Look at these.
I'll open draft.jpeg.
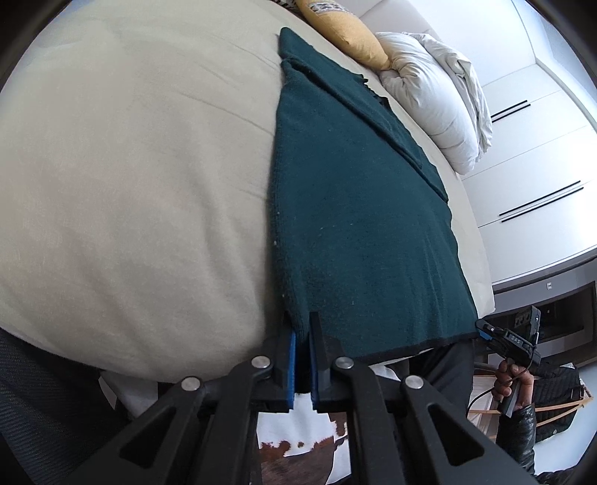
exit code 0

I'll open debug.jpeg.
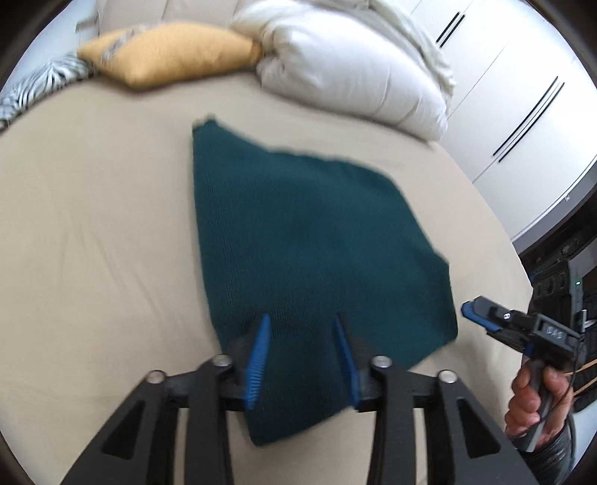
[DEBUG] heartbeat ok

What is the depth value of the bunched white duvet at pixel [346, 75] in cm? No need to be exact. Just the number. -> 34
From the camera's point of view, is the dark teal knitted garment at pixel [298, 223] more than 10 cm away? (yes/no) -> Yes.
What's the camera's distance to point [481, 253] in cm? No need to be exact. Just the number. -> 40
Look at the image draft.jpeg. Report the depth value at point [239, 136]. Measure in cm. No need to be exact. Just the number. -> 14
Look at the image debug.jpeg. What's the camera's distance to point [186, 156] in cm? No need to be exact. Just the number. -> 21
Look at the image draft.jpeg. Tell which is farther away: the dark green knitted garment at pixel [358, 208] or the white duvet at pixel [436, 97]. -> white duvet
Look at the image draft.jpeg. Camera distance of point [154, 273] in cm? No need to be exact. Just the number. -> 9
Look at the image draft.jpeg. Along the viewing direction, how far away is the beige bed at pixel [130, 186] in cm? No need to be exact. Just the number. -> 9
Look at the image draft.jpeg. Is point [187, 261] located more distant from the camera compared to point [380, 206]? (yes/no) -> No.
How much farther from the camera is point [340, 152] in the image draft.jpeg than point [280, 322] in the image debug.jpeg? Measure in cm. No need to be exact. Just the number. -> 6
